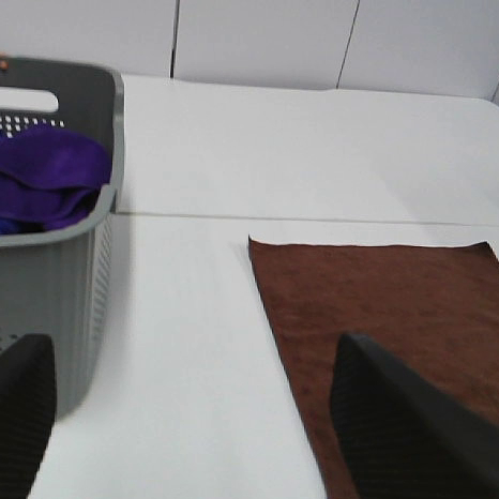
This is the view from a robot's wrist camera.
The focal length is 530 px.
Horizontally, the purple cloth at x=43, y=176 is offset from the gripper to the left.
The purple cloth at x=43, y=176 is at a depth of 0.531 m.
